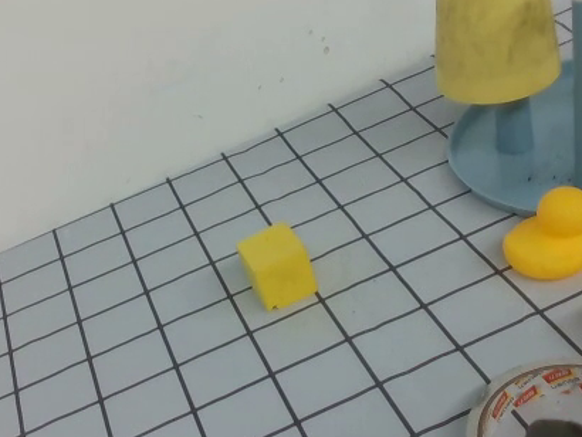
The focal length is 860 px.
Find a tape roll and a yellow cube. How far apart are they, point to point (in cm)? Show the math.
Tape roll: at (578, 378), depth ≈ 41.8 cm
Yellow cube: at (276, 260), depth ≈ 51.2 cm
Gap across the image ≈ 15.4 cm
Depth gap = 51.2 - 41.8 = 9.4 cm
Distance = √(gap across the image² + depth gap²) = √(15.4² + 9.4²) = 18.0 cm
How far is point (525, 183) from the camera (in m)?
0.56
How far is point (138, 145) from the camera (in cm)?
67.4
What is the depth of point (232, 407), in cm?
47.8
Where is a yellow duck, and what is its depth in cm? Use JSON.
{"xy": [550, 246], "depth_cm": 48.0}
